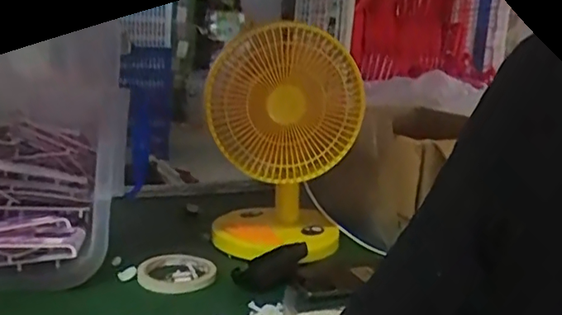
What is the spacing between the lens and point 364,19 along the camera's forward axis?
2161 mm

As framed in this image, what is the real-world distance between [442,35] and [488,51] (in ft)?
0.837

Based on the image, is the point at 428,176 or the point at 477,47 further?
the point at 477,47

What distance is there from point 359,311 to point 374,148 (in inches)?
18.55

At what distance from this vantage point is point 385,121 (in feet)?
2.586

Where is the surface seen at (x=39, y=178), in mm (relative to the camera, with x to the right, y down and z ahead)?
(-334, 29, 786)

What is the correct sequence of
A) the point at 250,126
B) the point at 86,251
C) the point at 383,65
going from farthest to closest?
the point at 383,65 > the point at 250,126 > the point at 86,251

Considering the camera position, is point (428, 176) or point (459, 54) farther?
point (459, 54)

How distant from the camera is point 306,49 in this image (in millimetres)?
763

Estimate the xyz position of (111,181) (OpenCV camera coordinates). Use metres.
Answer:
(-0.208, 0.029, 0.700)

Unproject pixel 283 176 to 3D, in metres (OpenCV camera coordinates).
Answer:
(0.003, 0.027, 0.796)

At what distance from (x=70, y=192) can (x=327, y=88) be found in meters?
0.396

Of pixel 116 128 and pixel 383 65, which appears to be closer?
pixel 116 128

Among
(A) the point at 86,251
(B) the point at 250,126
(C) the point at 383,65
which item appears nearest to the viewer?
(A) the point at 86,251

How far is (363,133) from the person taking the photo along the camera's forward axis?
2.607 feet

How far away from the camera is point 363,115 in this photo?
793 millimetres

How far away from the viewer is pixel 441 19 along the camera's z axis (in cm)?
262.8

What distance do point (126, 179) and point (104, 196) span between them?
0.133ft

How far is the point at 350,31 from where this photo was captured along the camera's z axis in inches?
81.98

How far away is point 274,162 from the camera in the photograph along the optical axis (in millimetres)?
793

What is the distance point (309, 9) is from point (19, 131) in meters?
1.514

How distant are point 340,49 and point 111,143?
12.66 inches

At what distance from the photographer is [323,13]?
2130mm
